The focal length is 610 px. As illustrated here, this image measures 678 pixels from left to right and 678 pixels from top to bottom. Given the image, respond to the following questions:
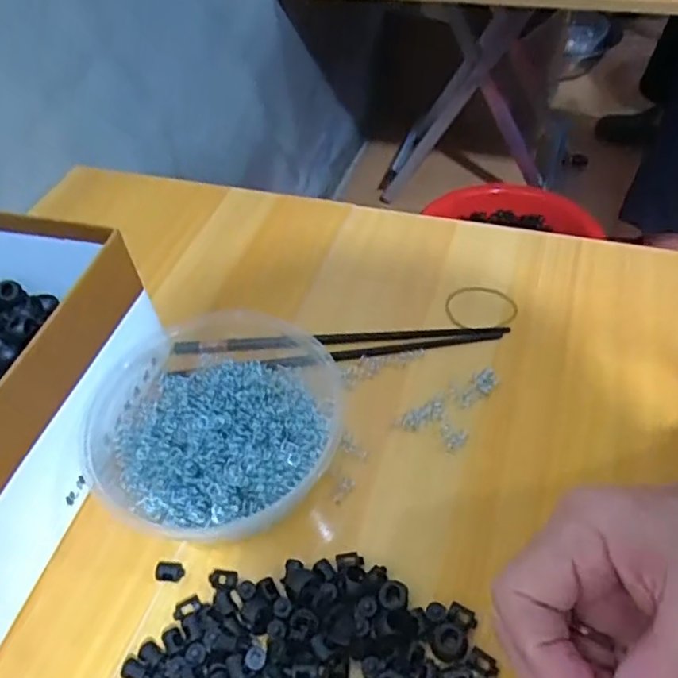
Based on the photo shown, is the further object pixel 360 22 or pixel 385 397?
pixel 360 22

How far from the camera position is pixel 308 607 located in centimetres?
30.4

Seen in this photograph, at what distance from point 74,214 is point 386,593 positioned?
0.43 metres

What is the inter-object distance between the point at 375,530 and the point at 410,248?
0.24m

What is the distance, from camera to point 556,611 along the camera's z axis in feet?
0.75

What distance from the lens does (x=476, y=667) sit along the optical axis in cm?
29.0

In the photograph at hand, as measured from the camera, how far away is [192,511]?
32.6cm

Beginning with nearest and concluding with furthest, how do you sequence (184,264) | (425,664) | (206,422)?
(425,664) < (206,422) < (184,264)

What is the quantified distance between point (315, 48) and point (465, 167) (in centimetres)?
45.9

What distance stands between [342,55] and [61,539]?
1.17 m

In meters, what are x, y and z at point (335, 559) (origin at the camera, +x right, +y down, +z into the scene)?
(-0.002, 0.119, 0.329)

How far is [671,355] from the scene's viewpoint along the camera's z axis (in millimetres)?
406

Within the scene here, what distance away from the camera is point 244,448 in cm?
34.6

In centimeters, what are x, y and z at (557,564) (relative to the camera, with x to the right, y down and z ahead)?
(8.2, 8.4, 22.9)

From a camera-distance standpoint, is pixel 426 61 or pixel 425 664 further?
pixel 426 61

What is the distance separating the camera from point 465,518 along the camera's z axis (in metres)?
0.34

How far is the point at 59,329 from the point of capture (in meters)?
0.36

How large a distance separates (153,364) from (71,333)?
65mm

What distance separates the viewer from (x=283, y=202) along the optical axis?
54.5 cm

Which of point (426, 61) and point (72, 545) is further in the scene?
point (426, 61)

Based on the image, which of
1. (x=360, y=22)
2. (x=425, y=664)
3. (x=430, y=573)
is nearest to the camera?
(x=425, y=664)

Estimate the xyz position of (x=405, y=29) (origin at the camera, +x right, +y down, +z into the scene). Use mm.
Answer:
(124, -580, 1143)

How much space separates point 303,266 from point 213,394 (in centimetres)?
17.0
